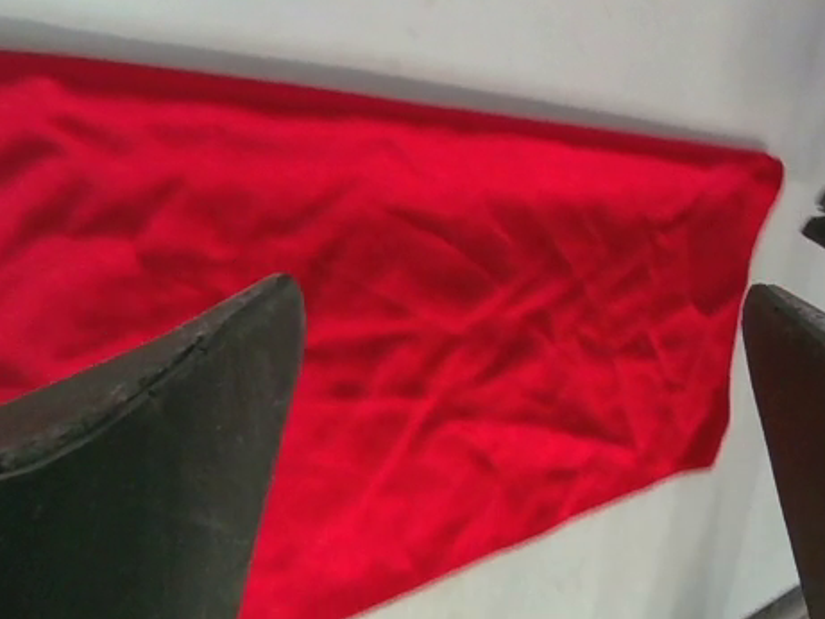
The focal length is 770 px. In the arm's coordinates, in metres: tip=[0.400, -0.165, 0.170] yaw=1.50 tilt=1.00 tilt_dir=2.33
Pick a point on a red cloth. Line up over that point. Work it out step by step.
Red cloth: pixel (514, 251)
Going straight down, the gripper lands at: (180, 195)
Offset right in the image ≈ 0.159 m
Offset up in the image ≈ -0.052 m
Image right, in the arm's axes = (cos(yaw), sin(yaw)) = (cos(1.50), sin(1.50)) = (0.071, 0.997)
Image up, in the arm's axes = (-sin(yaw), cos(yaw)) = (-0.997, 0.071)
Move = offset right × image right + offset up × image up = 0.159 × (0.071, 0.997) + (-0.052) × (-0.997, 0.071) = (0.063, 0.155) m
New position = tip + move = (0.400, -0.165) + (0.063, 0.155) = (0.463, -0.010) m
Length of the move = √(0.063² + 0.155²) = 0.167 m
Lined up already (within 0.02 m)? 0.167 ≥ 0.02, so no
